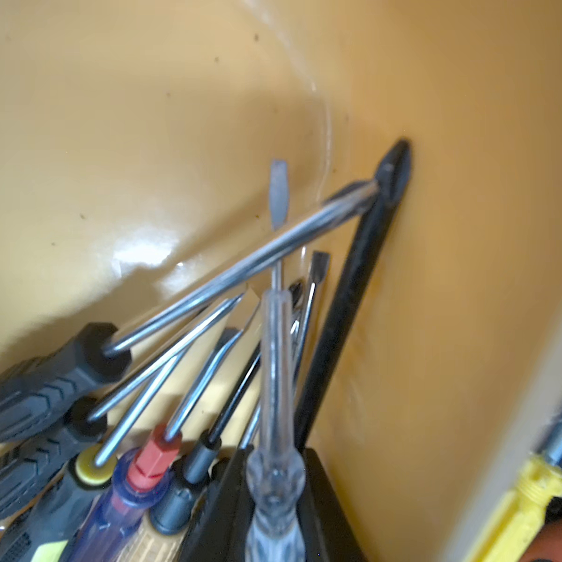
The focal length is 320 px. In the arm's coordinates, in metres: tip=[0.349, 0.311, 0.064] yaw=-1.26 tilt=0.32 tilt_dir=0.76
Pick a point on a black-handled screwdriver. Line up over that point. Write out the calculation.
Black-handled screwdriver: pixel (13, 478)
Spot straight below the gripper: (279, 464)
Offset right in the image ≈ -0.103 m
Offset up in the image ≈ -0.023 m
Image right, in the arm's axes = (cos(yaw), sin(yaw)) = (cos(-1.26), sin(-1.26)) = (0.306, -0.952)
Image up, in the arm's axes = (-sin(yaw), cos(yaw)) = (0.952, 0.306)
Move = offset right * image right + offset up * image up = -0.103 * (0.306, -0.952) + (-0.023) * (0.952, 0.306) = (-0.053, 0.091) m
Goal = tip + move = (0.349, 0.311) + (-0.053, 0.091) = (0.296, 0.402) m
Length of the move = sqrt((-0.053)^2 + 0.091^2) = 0.105 m
Lined up before moving (within 0.02 m)? 0.105 >= 0.02, so no
